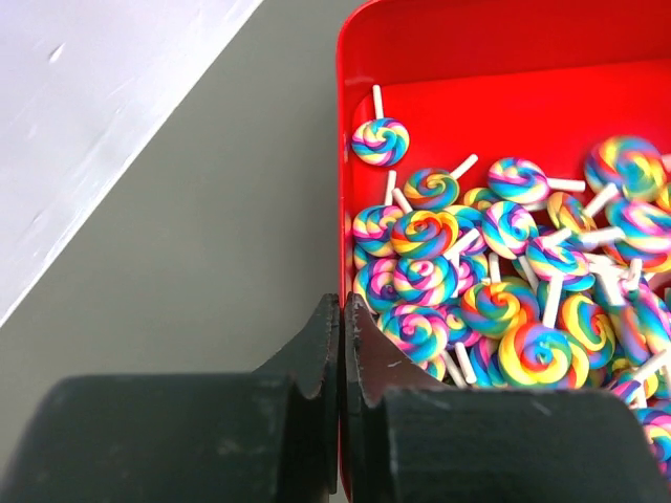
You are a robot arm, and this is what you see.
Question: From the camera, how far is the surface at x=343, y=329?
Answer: 11.0cm

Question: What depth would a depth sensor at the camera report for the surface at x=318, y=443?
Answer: 5.4cm

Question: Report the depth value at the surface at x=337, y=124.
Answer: 20.8cm

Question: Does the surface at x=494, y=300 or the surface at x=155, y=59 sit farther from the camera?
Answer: the surface at x=155, y=59

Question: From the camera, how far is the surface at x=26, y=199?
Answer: 18.8cm

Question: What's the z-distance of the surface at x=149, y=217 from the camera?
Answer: 21.3cm

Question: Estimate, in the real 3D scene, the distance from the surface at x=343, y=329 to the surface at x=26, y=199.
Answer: 17.2cm

